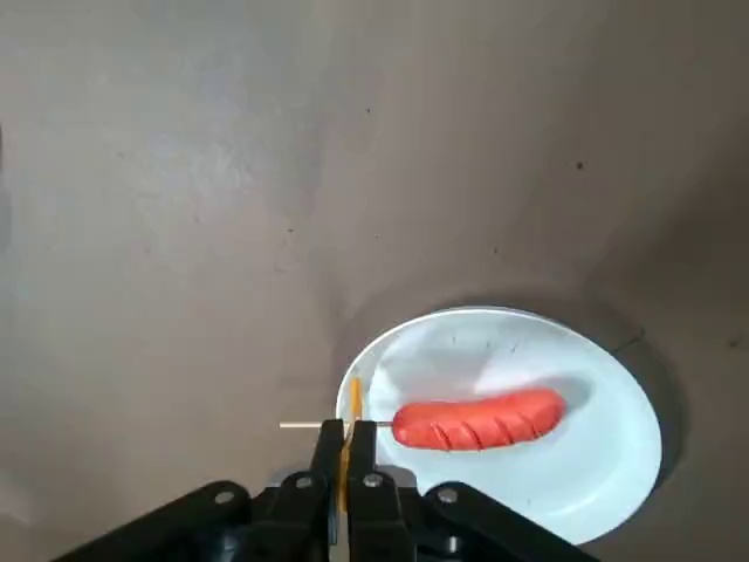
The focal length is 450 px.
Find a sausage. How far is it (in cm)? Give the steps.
Pixel: (519, 416)
Edges: (394, 433), (564, 411)
Size in pixels = √((564 - 394)² + (433 - 411)²) = 171 px
Actual size ≈ 9.6 cm
Depth = focal length × actual size / size in pixels = 450 × 9.6 / 171 = 25.3 cm
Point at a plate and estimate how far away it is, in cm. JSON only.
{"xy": [578, 480], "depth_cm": 27.5}
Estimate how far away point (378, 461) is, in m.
0.310
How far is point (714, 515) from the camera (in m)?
0.267
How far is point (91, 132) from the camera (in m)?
0.270
